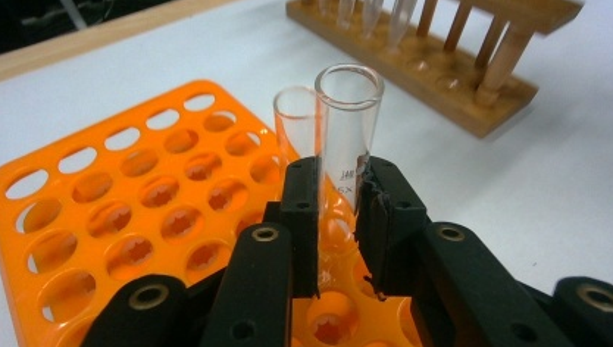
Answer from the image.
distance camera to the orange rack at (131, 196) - 5.6 inches.
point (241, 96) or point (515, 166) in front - Point (515, 166).
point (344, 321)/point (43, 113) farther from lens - Point (43, 113).
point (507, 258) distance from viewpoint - 6.7 inches.
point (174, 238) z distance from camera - 5.2 inches.
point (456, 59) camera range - 10.4 inches.
